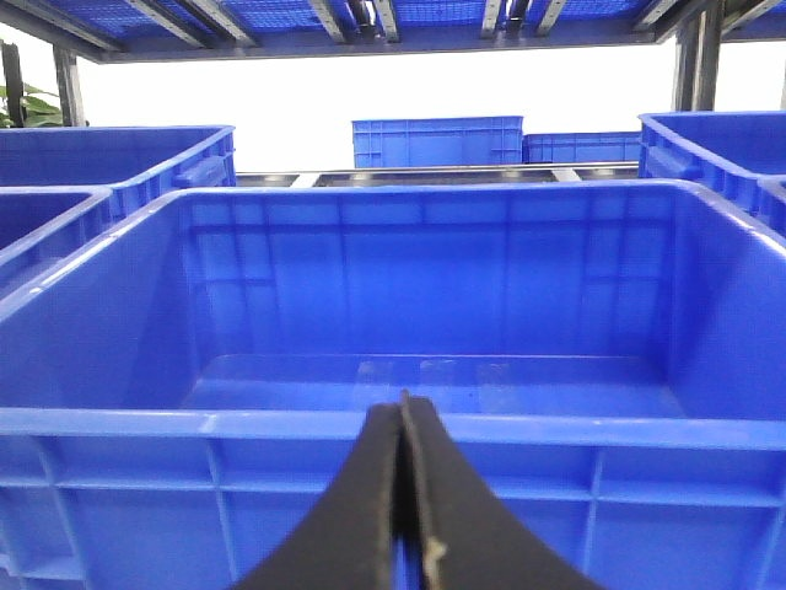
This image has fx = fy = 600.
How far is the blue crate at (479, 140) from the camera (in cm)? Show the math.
Real size ≈ 42.2 cm
Edge pixels: (354, 144), (521, 139)
Apparent size = √((521 - 354)² + (144 - 139)²) = 167 px
Depth = focal length × real size / apparent size = 600 × 42.2 / 167 = 151.6 cm
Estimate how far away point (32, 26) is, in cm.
174.2
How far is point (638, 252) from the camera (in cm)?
50.3
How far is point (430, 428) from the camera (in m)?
0.100
